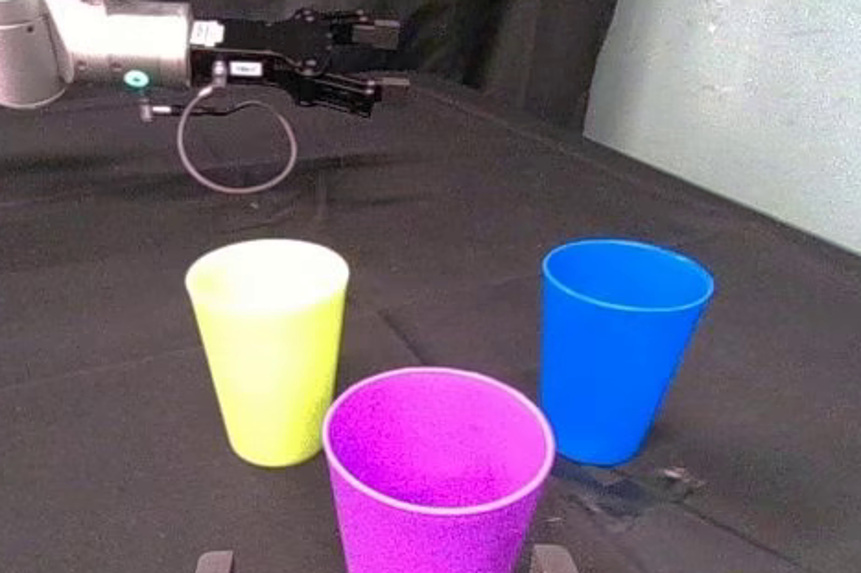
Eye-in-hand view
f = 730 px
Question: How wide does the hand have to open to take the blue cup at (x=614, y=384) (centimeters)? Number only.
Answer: 5.2

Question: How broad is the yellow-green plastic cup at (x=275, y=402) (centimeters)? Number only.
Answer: 5.2

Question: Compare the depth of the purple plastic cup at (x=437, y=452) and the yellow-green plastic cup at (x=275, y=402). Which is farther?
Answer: yellow-green plastic cup

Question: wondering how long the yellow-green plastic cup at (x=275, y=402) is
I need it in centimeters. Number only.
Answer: 9.6

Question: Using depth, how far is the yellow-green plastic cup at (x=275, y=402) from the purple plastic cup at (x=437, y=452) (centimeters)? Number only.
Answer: 7.4

